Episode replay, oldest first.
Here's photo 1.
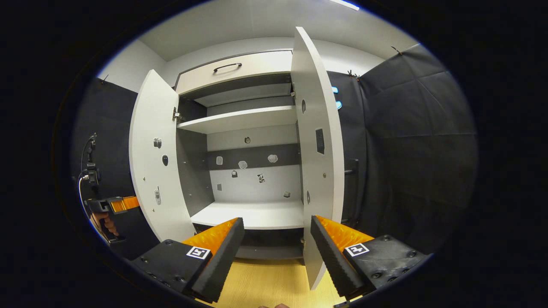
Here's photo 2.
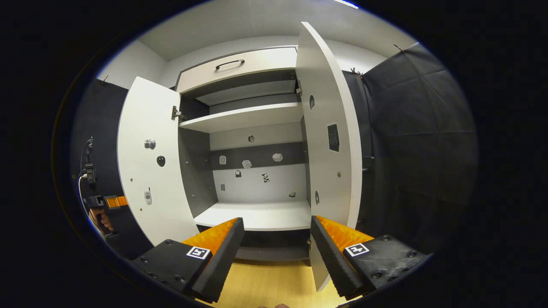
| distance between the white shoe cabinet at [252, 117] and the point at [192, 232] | 0.54 m. |
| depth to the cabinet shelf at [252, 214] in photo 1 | 0.52 m. |
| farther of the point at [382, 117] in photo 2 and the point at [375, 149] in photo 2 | The point at [375, 149] in photo 2. |
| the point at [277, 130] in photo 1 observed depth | 0.65 m. |
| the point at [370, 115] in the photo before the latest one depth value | 0.78 m. |
